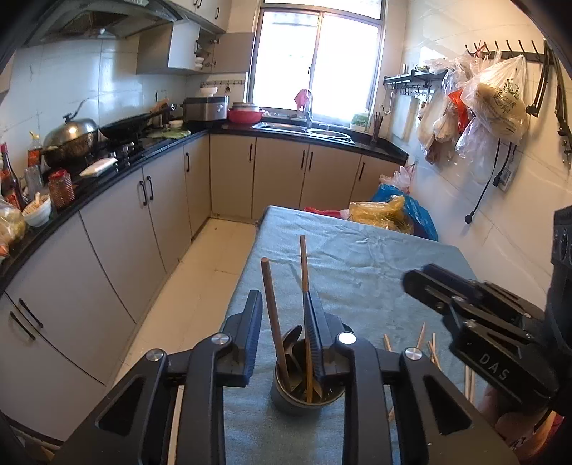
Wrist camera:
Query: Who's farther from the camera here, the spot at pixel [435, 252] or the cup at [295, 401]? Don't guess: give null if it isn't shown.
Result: The spot at pixel [435, 252], by depth.
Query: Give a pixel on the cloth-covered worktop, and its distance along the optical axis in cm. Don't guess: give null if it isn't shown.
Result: [358, 272], 47.0 centimetres
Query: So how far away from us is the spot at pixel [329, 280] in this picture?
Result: About 43.9 centimetres.
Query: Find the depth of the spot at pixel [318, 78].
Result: Looks like 157.0 centimetres.
